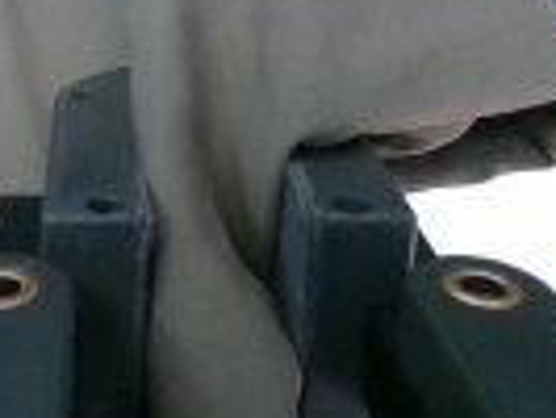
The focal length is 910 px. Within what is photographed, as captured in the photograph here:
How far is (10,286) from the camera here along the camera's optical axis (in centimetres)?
6.9

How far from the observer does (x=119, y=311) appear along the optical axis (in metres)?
0.075

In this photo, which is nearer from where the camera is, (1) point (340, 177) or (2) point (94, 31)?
(1) point (340, 177)

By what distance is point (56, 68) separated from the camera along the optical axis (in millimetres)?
113

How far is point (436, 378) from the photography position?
0.227 feet

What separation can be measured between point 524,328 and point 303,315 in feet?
0.058

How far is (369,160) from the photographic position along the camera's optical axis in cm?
8.6

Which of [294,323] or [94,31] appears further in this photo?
[94,31]

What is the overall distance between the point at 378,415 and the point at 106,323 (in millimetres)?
24

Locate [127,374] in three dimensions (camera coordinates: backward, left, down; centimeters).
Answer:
(-7.7, 1.3, 1.4)

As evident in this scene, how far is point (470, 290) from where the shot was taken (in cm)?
7.7

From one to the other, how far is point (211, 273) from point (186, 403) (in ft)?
0.038

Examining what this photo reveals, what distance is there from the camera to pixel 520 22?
0.094 metres

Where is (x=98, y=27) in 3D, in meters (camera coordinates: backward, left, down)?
(-0.109, 0.022, -0.022)

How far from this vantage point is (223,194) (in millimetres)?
90

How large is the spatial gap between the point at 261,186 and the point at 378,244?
0.051ft

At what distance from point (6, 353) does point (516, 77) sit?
5.5cm

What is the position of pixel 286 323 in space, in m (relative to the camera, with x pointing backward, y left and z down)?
(-0.086, 0.000, 0.010)

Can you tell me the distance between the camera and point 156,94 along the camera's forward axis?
8.6 centimetres
